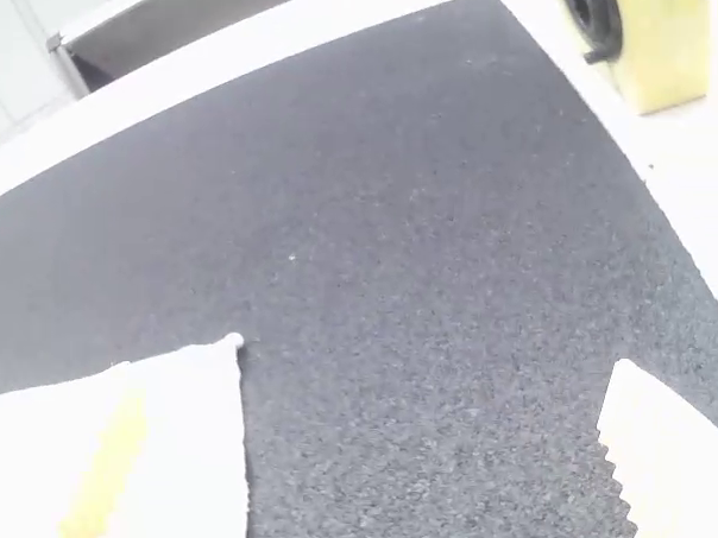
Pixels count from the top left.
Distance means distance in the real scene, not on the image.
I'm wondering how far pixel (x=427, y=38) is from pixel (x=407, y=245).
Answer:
Roughly 32.1 cm.
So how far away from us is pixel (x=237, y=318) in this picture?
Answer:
Roughly 44.6 cm.
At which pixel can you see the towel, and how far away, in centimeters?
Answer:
(x=202, y=444), 37.6 cm
